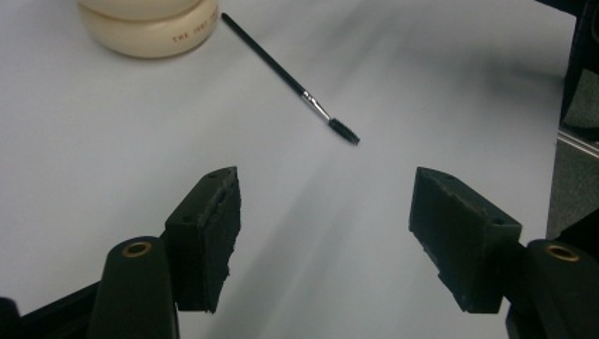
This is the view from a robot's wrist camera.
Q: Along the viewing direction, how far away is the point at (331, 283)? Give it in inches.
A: 6.9 inches
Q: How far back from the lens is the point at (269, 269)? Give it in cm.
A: 17.6 centimetres
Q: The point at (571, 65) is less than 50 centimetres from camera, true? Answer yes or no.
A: Yes
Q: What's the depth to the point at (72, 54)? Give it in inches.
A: 9.1 inches
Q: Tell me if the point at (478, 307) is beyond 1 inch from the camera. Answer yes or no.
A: Yes
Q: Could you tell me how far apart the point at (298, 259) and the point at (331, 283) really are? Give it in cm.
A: 2.3 centimetres
